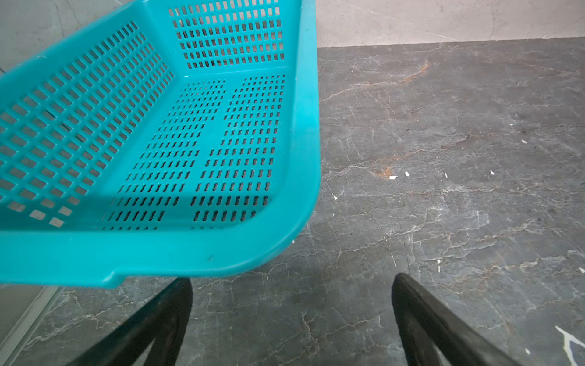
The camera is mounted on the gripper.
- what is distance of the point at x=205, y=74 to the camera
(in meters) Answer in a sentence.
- The z-distance from the camera to the point at x=205, y=74 is 0.342 meters.
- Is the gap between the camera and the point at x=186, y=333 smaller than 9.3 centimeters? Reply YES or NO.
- NO
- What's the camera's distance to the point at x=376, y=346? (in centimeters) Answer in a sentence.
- Along the camera's viewing axis, the point at x=376, y=346 is 12.5 centimeters out.
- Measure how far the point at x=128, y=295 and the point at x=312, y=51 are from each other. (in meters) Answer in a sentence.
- Measured in 3D, the distance from the point at x=128, y=295 to the point at x=312, y=51 is 0.219 meters.
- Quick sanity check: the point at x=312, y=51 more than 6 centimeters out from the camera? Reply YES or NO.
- YES
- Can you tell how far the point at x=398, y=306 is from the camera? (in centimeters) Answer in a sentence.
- Looking through the camera, the point at x=398, y=306 is about 9.1 centimeters away.
